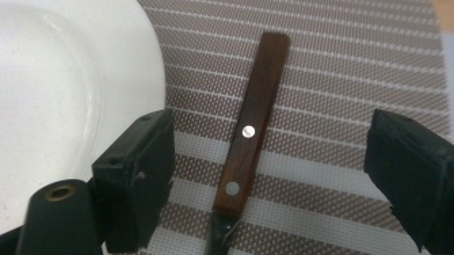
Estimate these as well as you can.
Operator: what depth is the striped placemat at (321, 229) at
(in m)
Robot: 0.13 meters.
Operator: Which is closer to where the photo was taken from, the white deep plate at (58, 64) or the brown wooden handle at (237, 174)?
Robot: The brown wooden handle.
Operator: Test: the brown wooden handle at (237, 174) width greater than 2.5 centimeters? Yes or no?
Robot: No.
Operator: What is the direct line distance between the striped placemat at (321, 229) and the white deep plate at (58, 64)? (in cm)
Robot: 16 centimeters.
